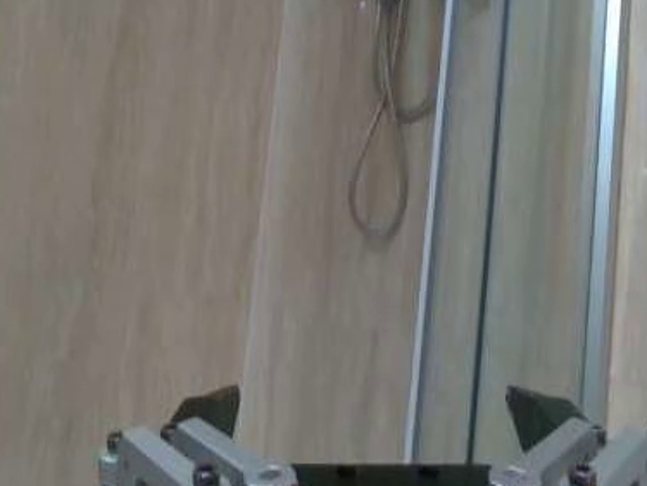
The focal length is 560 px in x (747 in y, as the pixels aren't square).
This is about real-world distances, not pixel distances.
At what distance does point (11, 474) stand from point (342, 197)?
0.790 m

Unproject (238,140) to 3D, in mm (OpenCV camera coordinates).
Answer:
(-216, -199, 1434)

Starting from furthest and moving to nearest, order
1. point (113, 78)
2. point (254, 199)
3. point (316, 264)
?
point (254, 199) > point (316, 264) > point (113, 78)

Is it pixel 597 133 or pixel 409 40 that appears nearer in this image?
pixel 597 133

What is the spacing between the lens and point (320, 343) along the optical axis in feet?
4.254

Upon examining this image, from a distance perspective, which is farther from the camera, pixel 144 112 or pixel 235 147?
pixel 235 147

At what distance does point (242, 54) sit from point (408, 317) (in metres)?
0.668

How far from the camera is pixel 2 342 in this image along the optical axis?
1067 millimetres

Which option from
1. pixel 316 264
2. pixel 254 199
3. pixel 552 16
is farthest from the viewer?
pixel 254 199

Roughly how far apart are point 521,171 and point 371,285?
37.0cm

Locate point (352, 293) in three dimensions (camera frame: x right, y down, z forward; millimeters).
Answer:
(65, 83, 1261)

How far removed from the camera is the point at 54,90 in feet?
3.653

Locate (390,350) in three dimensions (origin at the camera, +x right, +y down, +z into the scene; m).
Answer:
(0.140, 0.167, 1.177)

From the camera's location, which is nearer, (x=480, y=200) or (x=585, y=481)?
(x=585, y=481)

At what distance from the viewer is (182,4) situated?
1302 mm

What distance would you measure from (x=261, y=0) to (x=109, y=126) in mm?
494

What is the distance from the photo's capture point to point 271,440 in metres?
1.348

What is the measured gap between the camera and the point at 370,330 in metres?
1.219

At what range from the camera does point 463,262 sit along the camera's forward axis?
108.9cm

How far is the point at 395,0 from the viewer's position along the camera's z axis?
1272 millimetres

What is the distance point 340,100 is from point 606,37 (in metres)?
0.640

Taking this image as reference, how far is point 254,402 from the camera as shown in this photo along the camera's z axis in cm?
140.1

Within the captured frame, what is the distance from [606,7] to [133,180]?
962 millimetres
